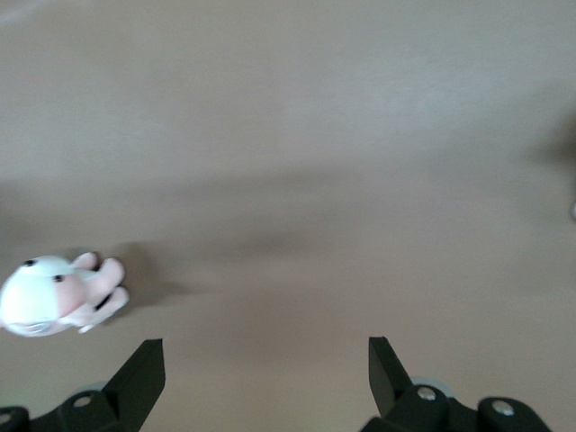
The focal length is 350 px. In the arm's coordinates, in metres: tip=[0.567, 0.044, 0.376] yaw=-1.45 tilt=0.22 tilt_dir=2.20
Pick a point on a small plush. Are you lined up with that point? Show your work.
Small plush: pixel (52, 294)
Going straight down, the gripper lands at: (327, 202)
Gap right in the image ≈ -0.363 m
Gap up in the image ≈ -0.109 m
Image right, in the arm's axes = (cos(yaw), sin(yaw)) = (cos(-1.45), sin(-1.45)) = (0.121, -0.993)
Image up, in the arm's axes = (-sin(yaw), cos(yaw)) = (0.993, 0.121)
Move = gap right * image right + gap up * image up = -0.363 * (0.121, -0.993) + (-0.109) * (0.993, 0.121) = (-0.152, 0.347) m
New position = tip + move = (0.567, 0.044) + (-0.152, 0.347) = (0.415, 0.391) m
Length of the move = sqrt((-0.152)^2 + 0.347^2) = 0.379 m
Lined up (within 0.02 m)? 0.379 >= 0.02, so no
